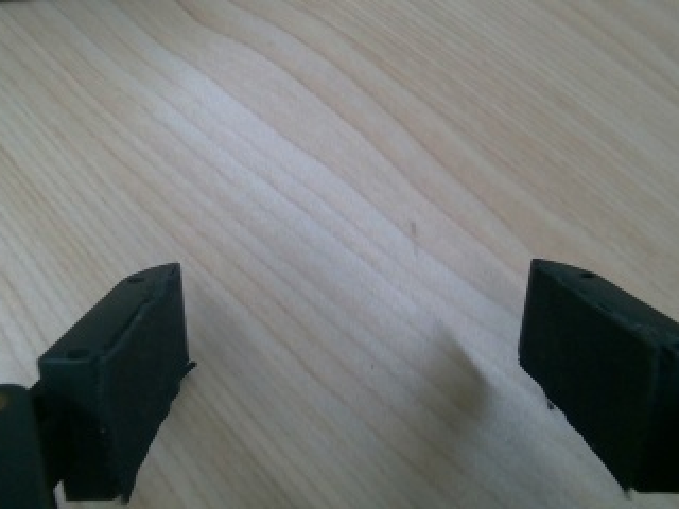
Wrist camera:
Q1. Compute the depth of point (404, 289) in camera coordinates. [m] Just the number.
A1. 0.120

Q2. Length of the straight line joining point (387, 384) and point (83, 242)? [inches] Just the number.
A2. 3.2

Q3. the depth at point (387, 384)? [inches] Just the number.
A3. 4.3

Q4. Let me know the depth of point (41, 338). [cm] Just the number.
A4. 9.9

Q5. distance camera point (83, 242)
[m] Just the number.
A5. 0.110

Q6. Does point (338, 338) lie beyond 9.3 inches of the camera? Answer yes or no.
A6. No.

